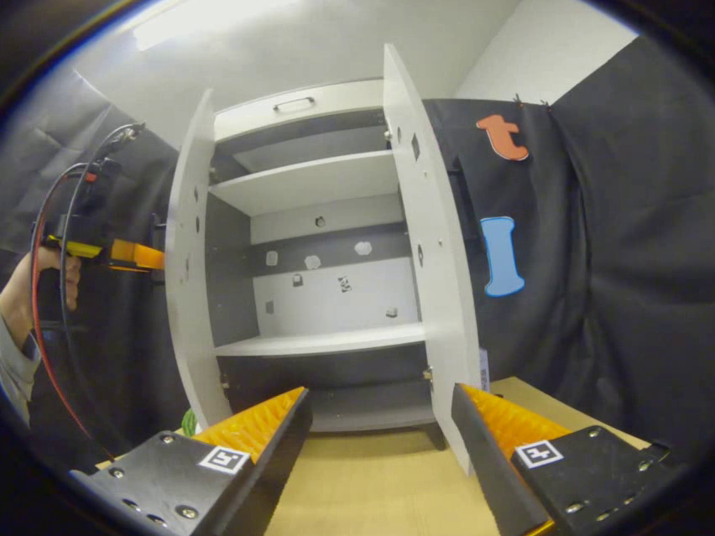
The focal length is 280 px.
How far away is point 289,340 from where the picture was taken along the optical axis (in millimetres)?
680

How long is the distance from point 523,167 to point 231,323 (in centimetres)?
118.8

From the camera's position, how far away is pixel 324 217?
0.884 m

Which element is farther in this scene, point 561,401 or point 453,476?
point 561,401

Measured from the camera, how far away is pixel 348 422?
549 mm

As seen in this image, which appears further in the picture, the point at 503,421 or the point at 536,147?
the point at 536,147

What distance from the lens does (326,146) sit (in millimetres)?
767

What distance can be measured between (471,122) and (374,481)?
4.411 feet

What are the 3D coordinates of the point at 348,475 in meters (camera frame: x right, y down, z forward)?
(-0.031, 0.490, 0.404)

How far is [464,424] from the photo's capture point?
0.353 feet

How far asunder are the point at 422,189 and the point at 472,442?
350 mm

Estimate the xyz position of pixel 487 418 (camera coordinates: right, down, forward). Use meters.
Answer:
(0.059, 0.079, 0.096)

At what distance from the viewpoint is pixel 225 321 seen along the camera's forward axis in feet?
2.036

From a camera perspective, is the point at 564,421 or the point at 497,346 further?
the point at 497,346

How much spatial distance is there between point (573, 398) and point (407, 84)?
1.264 m

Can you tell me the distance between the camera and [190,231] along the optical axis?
495 millimetres

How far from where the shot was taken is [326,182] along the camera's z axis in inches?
28.39

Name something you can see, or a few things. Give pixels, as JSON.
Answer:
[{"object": "wooden floor", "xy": [368, 491]}]
